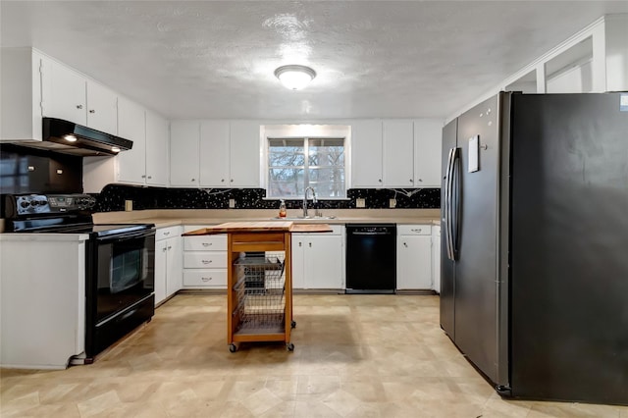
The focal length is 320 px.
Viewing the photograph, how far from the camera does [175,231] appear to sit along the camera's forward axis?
3.79 metres

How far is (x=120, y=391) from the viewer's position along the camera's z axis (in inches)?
75.7

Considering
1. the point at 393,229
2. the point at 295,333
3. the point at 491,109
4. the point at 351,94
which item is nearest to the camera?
the point at 491,109

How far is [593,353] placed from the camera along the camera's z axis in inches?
69.8

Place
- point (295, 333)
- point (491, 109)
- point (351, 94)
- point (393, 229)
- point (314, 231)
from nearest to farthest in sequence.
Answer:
1. point (491, 109)
2. point (314, 231)
3. point (295, 333)
4. point (351, 94)
5. point (393, 229)

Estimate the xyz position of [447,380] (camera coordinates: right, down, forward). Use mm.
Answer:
(855, 1093, 2031)

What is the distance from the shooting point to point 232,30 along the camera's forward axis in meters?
2.04

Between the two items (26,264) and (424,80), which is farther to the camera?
(424,80)

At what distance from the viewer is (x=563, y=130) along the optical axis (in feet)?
5.81

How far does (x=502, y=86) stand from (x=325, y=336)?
2.82 metres

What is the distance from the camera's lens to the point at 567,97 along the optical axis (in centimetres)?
177

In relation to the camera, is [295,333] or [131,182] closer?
[295,333]

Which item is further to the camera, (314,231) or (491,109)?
(314,231)

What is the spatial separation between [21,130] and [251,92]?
72.8 inches

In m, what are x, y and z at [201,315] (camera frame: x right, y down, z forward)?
(-1.14, 1.08, 3.24)

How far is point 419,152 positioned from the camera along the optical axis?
167 inches

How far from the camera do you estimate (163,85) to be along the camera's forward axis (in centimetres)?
302

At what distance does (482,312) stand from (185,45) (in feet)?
8.73

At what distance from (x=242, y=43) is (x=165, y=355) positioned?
2.33m

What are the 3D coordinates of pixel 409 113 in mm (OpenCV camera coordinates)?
(1208, -1208, 4016)

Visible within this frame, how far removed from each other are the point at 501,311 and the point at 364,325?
1376mm

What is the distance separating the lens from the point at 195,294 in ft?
13.1

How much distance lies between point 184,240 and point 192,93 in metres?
1.77
